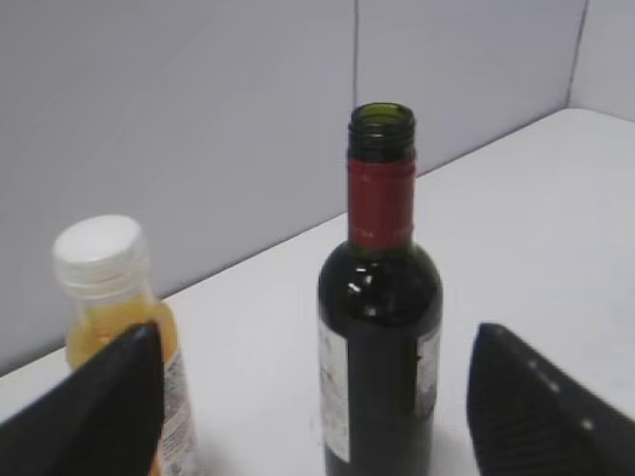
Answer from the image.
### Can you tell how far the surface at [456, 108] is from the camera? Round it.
approximately 72 centimetres

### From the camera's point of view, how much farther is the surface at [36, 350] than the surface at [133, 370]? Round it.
approximately 36 centimetres

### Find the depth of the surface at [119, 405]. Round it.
approximately 10 centimetres

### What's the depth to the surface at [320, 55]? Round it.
approximately 55 centimetres

